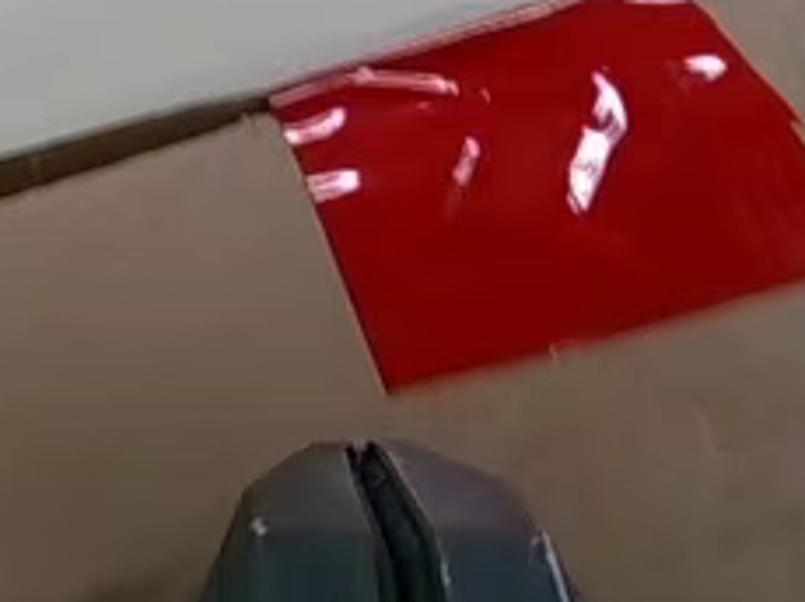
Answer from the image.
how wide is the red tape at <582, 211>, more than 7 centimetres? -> No
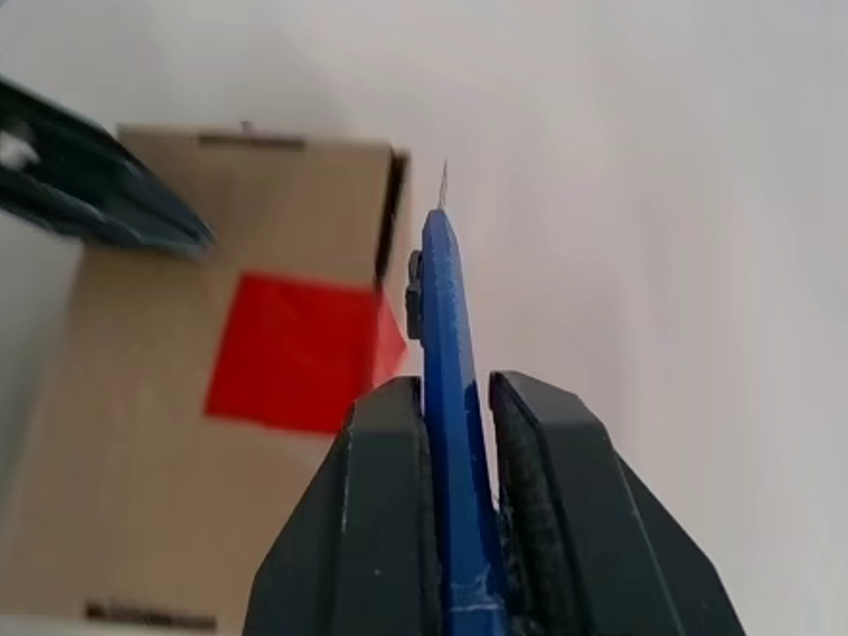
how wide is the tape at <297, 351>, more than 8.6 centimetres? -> No
